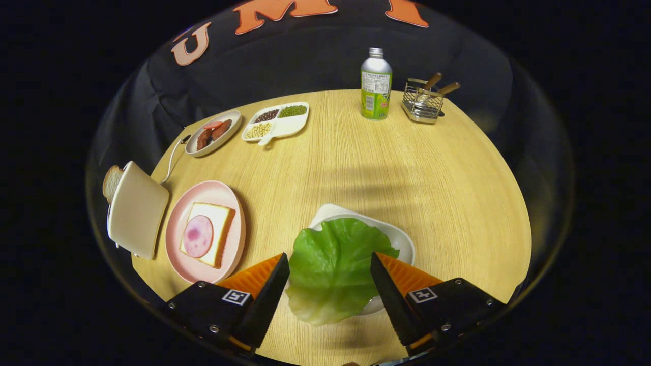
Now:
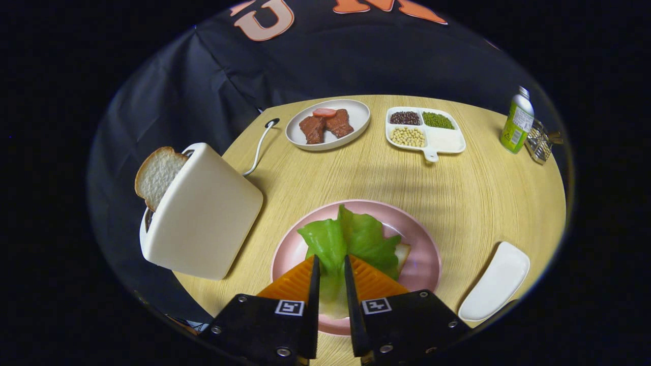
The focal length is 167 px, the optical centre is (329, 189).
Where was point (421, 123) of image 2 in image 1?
[275, 117]
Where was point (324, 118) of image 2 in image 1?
[210, 130]
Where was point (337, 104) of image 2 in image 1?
[227, 116]
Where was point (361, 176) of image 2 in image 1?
[220, 168]
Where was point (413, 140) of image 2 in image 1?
[261, 132]
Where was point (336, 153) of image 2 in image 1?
[212, 155]
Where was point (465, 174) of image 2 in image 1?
[299, 149]
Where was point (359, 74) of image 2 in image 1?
[253, 84]
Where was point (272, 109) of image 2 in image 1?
[191, 125]
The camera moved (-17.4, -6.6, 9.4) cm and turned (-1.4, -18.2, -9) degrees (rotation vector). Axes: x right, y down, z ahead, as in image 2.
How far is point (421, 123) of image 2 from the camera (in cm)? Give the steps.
In image 1: (275, 117)
Lens distortion: too large to triangulate
Depth by eye ≈ 28.9 cm
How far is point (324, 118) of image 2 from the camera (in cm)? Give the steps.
In image 1: (210, 130)
Lens distortion: too large to triangulate
Depth by eye ≈ 36.2 cm
